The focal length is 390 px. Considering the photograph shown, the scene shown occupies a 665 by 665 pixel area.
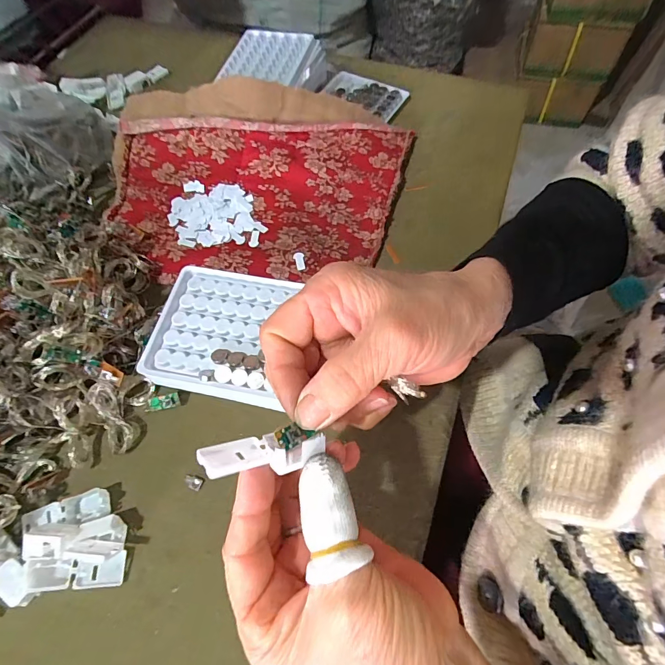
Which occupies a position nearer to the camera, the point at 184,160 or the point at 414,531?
the point at 414,531

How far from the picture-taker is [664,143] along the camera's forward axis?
0.775ft

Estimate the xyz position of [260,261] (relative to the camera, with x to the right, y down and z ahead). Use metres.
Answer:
(-0.063, -0.062, 0.344)

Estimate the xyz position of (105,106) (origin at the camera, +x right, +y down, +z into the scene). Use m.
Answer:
(-0.279, -0.278, 0.480)

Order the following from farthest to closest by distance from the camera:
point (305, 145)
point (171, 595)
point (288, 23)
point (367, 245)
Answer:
point (288, 23) > point (305, 145) > point (367, 245) > point (171, 595)

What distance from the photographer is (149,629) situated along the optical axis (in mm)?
232

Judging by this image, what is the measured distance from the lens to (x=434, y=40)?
144.2cm

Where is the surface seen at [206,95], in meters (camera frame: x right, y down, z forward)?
(-0.122, -0.230, 0.378)

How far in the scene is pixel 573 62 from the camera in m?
1.393

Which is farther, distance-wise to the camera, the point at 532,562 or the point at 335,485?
the point at 532,562

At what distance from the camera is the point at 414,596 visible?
0.164 meters

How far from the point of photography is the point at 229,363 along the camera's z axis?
272 mm

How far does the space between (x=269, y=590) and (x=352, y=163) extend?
35.3cm

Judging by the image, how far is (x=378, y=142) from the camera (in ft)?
1.301

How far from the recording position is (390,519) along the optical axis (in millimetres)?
256

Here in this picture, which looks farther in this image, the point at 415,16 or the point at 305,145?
the point at 415,16

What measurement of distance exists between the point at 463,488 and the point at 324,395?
266 mm

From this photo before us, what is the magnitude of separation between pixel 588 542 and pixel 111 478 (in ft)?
0.967

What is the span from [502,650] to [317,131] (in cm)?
45.3

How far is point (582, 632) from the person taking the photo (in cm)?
23.2

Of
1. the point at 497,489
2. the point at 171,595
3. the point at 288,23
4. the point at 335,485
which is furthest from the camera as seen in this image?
the point at 288,23

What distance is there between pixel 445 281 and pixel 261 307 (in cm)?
15.5

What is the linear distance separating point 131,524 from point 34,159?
34.1 cm
